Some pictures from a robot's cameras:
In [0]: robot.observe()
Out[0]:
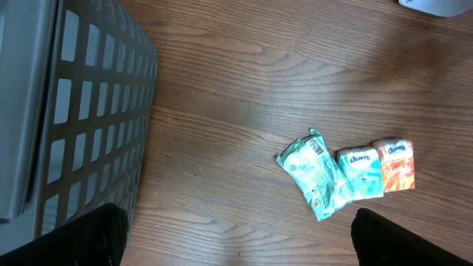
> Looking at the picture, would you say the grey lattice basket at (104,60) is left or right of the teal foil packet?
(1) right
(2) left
2
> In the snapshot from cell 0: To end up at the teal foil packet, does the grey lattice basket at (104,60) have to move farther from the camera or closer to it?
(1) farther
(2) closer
1
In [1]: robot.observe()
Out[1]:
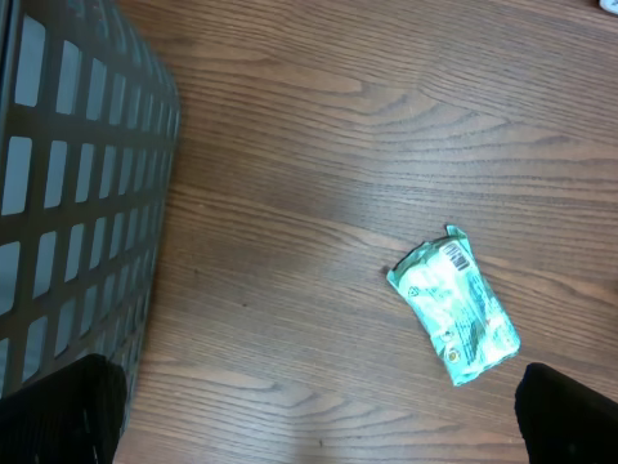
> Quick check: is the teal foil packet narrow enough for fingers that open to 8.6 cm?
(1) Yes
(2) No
1
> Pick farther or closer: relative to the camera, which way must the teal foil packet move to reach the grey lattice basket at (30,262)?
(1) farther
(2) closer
2
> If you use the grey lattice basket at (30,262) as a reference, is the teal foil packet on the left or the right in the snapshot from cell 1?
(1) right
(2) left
1
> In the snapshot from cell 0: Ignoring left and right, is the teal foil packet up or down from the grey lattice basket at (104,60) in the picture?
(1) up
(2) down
2
